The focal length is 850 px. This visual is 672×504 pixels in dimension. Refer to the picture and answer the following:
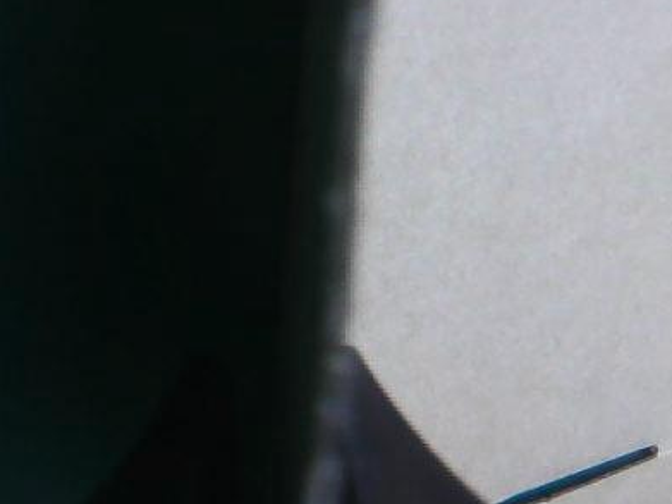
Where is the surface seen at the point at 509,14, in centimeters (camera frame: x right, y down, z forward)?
(3.3, -4.6, 16.4)

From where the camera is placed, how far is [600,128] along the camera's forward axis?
18.9cm

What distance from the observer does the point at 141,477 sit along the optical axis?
8.5 centimetres

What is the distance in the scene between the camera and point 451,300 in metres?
0.184

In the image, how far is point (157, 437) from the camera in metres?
0.093

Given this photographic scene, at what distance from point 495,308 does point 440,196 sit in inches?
1.35

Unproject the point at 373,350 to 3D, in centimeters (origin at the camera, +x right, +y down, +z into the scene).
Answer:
(0.8, 2.0, 17.7)

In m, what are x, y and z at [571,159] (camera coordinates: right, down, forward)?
(0.050, -0.020, 0.188)

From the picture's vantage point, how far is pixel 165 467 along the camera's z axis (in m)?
0.087

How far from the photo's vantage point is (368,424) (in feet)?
0.314

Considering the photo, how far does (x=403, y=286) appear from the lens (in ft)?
0.573

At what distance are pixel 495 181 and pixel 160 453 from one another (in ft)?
0.356

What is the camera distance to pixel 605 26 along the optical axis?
0.588ft

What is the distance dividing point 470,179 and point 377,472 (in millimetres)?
98

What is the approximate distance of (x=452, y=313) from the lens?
0.185 meters
